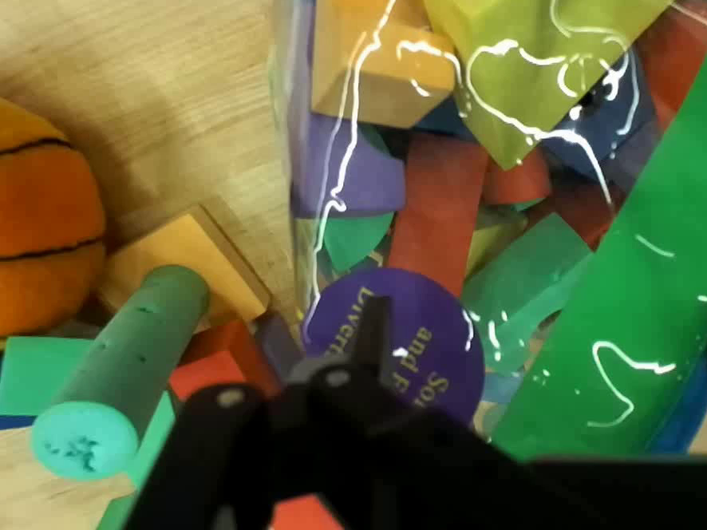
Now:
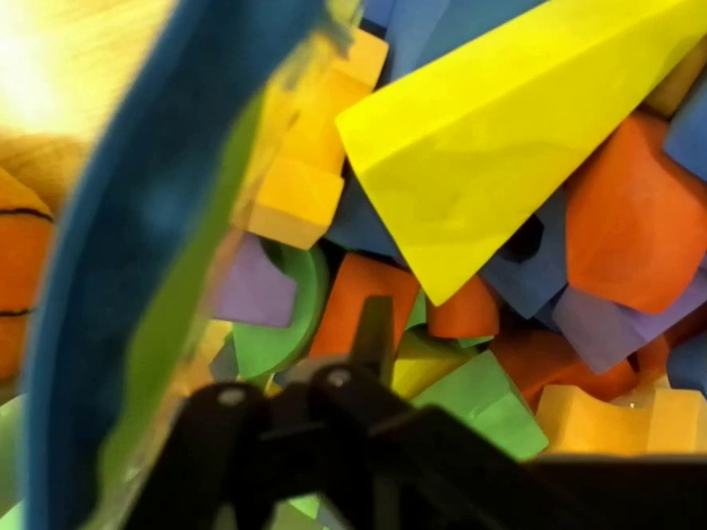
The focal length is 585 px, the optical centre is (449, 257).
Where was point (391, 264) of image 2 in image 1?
[456, 140]
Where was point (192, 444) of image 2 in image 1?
on the gripper
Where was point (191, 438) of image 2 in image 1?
on the gripper
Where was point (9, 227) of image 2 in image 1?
[41, 161]
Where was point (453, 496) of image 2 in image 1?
on the gripper
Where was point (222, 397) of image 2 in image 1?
on the gripper
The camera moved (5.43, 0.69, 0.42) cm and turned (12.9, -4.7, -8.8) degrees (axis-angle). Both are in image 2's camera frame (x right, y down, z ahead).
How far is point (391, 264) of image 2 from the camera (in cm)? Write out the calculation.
Match in image 1: (456, 140)
Lens distortion: small
With the camera's turn undone = (456, 140) rotated by (-12.9, 4.7, 8.8) degrees = (511, 279)
Shift in x = 511 − 391 = 120 px
Pixels from centre = 511 − 449 = 62 px
Depth = (focal length × move right − pixels from centre × move ahead) / shift = (585 × 5.43 − 62 × 0.42) / 120 = (3176.55 − 26.04) / 120 = 3150.51 / 120 = 26.3 cm
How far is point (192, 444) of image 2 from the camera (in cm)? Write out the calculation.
Match in image 1: it moves with the camera, so can't triangulate
Depth by eye ≈ 9.3 cm
